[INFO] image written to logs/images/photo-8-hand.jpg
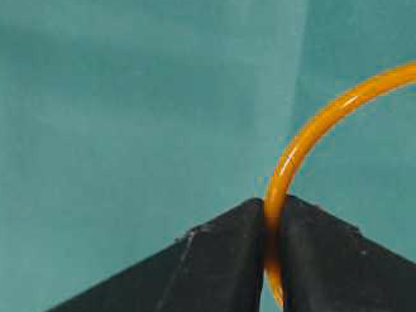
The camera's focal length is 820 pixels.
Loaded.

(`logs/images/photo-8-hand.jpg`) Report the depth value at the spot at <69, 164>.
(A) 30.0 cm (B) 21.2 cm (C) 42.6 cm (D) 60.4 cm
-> A
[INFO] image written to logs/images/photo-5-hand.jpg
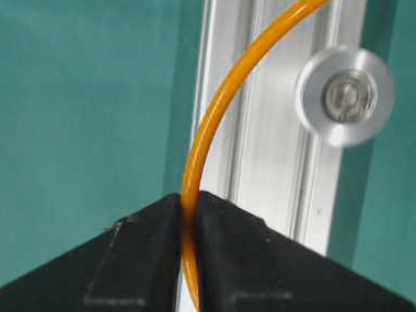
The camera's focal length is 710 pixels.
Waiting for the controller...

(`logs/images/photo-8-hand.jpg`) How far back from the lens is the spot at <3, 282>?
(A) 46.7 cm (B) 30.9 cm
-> B
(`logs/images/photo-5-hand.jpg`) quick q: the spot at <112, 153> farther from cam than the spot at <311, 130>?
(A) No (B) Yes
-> B
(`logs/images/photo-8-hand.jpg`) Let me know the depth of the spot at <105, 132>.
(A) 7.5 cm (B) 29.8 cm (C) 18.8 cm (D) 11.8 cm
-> B
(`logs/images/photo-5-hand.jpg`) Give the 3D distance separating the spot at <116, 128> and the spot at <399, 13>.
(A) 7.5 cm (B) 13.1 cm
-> B
